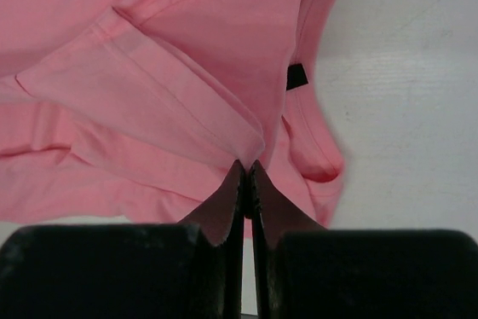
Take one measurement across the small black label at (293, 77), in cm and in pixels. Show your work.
Real size ≈ 1.6 cm
Opposite edges: (290, 65), (297, 87)
Apparent size = √((297 − 290)² + (87 − 65)²) = 23 px
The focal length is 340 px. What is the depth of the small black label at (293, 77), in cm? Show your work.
Distance from the camera = focal length × real size ÷ apparent size = 340 × 1.6 ÷ 23 = 23.7 cm
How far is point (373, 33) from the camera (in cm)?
21.7
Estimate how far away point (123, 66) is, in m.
0.22
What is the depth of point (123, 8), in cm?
22.4
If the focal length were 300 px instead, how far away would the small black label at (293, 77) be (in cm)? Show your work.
Distance from the camera = focal length × real size ÷ apparent size = 300 × 1.6 ÷ 23 = 20.9 cm
